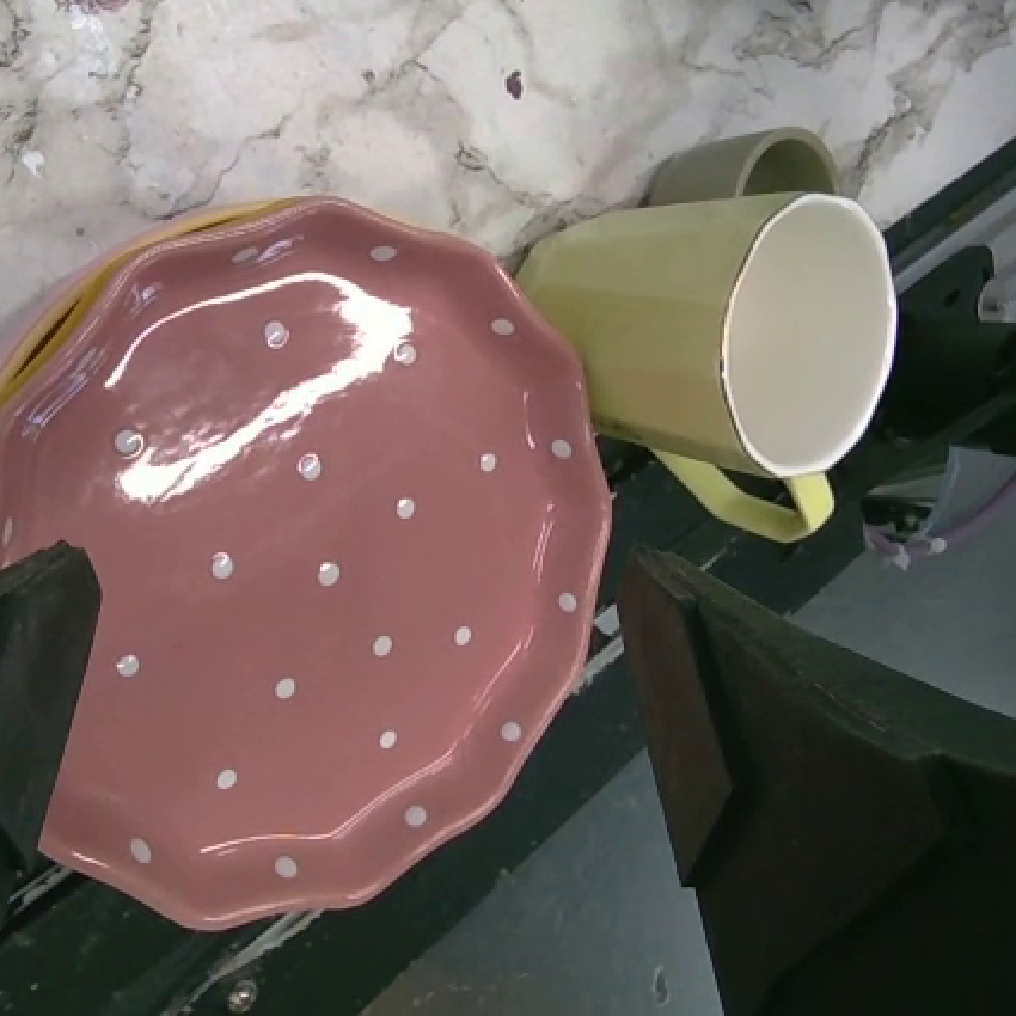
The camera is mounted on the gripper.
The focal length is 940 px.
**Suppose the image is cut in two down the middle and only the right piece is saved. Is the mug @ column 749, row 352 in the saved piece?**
yes

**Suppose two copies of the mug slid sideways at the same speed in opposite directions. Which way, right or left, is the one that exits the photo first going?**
right

